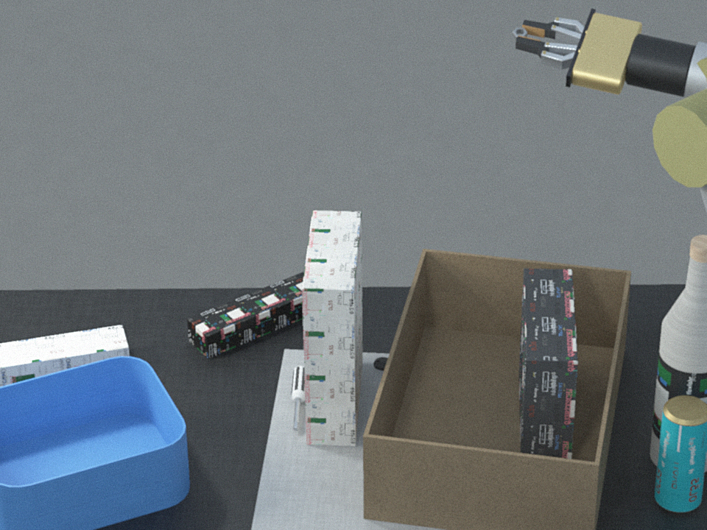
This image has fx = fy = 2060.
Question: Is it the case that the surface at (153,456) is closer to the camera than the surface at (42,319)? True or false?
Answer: True

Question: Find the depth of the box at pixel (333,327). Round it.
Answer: It's about 8 ft away.

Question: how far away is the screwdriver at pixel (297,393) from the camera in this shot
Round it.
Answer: The screwdriver at pixel (297,393) sits about 8 ft away.

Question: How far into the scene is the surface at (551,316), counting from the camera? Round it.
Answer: Depth: 8 ft.

